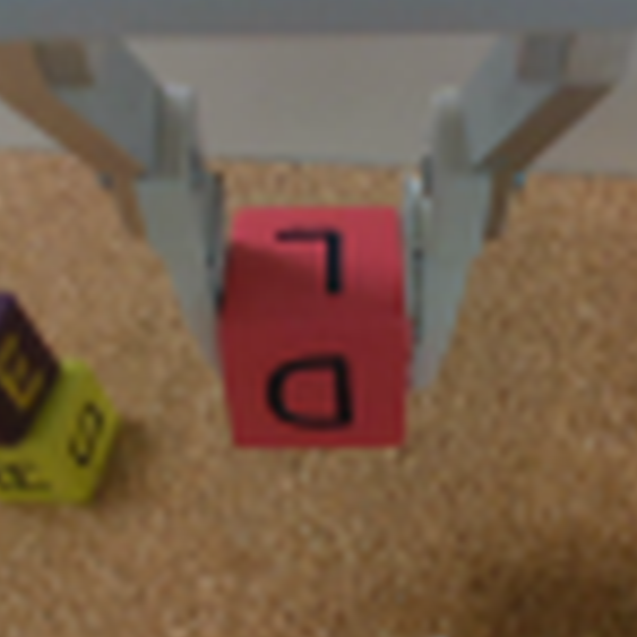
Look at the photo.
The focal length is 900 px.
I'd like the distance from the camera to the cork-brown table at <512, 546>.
Its depth is about 10 in.
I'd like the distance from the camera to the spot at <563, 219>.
Its depth is about 14 in.
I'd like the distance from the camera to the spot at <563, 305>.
Its depth is about 13 in.
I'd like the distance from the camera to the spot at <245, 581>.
Its depth is about 11 in.
